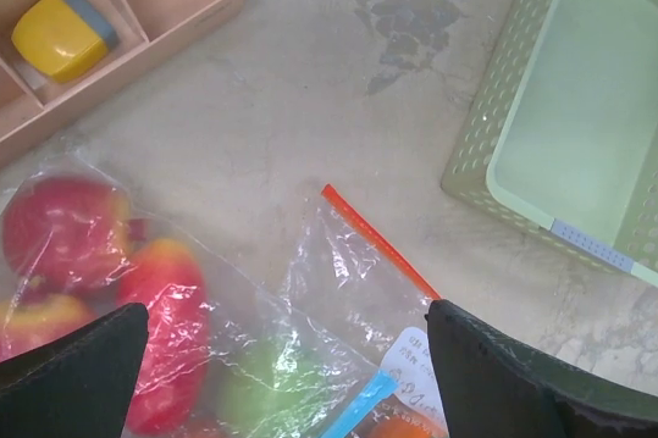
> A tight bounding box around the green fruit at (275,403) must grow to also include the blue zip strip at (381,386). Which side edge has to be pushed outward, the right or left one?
right
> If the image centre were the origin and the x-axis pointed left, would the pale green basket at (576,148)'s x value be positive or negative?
negative
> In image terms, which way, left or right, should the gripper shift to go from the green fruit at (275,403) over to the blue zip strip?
right
